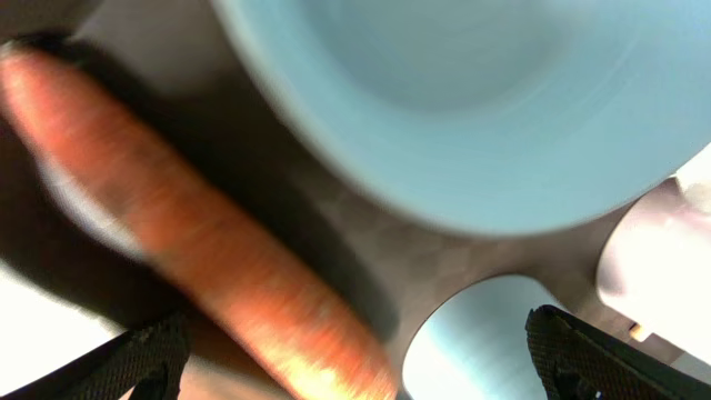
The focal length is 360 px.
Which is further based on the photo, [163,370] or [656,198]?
[656,198]

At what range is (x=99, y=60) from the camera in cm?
7.9

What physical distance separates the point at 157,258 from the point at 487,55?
104 millimetres

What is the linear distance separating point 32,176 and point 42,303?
37 mm

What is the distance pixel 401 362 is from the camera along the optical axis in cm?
14.8

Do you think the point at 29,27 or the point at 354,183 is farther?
the point at 354,183

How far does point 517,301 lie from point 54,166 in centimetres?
14.7

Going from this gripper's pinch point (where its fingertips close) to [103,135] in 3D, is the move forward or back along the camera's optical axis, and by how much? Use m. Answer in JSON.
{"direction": "back", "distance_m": 0.019}

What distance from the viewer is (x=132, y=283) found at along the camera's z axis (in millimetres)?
100

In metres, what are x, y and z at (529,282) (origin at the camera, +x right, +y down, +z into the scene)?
(0.071, 0.034, 0.149)

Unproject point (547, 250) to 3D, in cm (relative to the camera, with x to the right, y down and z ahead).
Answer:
(7.8, 2.1, 14.8)

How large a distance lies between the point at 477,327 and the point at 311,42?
11.0 centimetres

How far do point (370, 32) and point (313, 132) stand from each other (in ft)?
0.097

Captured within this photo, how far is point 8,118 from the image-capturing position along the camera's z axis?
0.077m

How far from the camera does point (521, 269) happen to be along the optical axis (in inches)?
5.84

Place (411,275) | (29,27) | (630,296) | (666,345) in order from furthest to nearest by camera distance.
(666,345)
(630,296)
(411,275)
(29,27)

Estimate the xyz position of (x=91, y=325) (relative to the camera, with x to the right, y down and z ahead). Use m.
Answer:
(-0.077, 0.036, 0.102)

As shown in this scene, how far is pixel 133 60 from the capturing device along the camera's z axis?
8.0cm

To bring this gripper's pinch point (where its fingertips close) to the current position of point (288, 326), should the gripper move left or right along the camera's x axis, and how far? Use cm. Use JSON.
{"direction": "left", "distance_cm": 1.7}

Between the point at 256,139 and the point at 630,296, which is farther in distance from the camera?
the point at 630,296

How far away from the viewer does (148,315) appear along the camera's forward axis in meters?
0.105

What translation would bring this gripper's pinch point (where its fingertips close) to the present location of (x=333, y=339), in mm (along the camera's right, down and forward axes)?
(-6, 5, 6)

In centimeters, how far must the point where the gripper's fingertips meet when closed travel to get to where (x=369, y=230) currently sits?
3.4

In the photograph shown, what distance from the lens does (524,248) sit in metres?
0.144

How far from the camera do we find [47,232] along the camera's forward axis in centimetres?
8.9

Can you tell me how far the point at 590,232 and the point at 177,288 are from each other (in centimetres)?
15.9

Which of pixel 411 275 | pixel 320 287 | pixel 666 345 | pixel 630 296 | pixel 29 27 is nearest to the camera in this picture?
pixel 29 27
